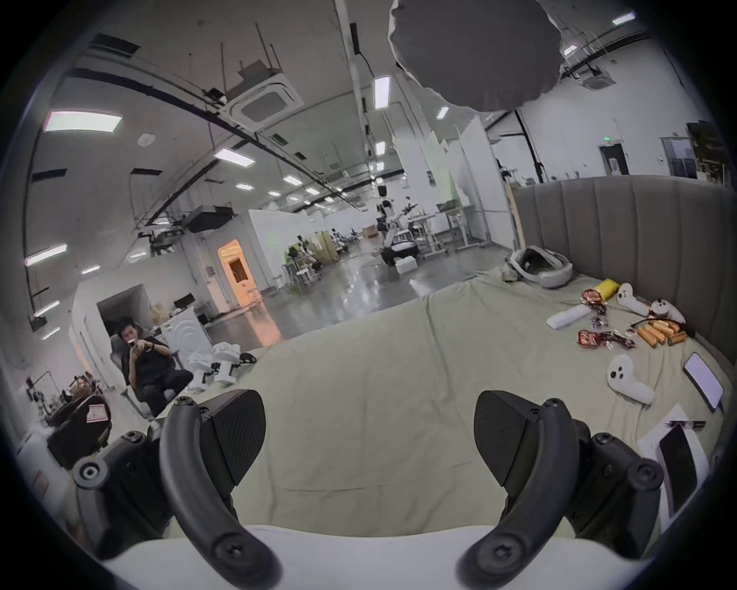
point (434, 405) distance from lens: 40.6 centimeters.
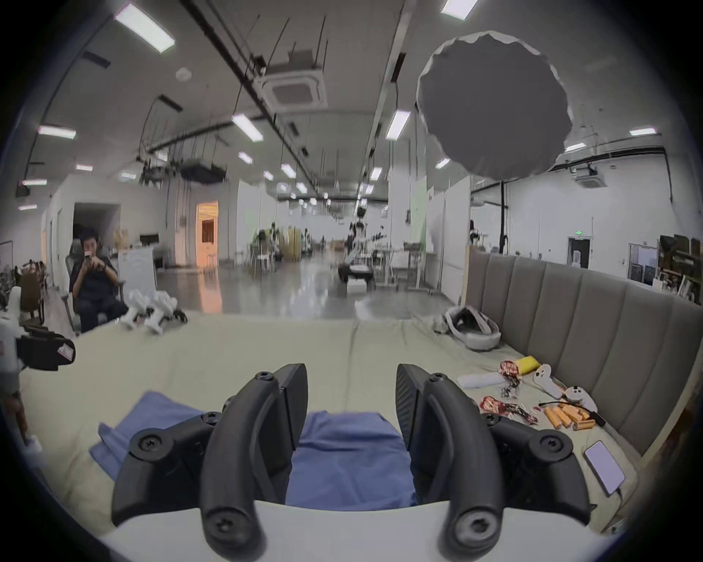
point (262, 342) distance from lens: 71.6 centimeters.
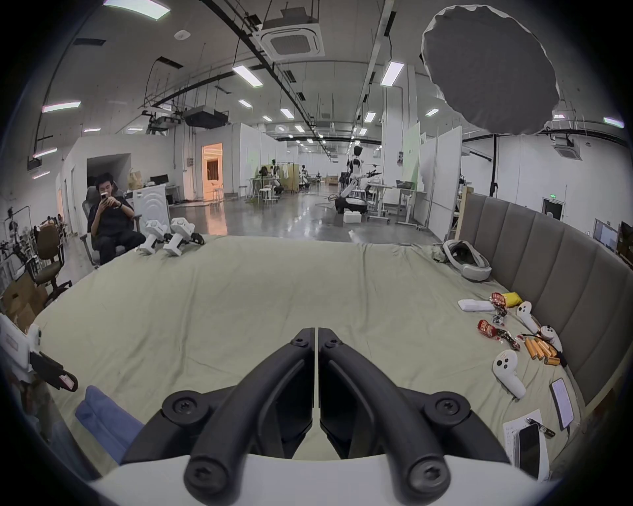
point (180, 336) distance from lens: 33.7 centimeters.
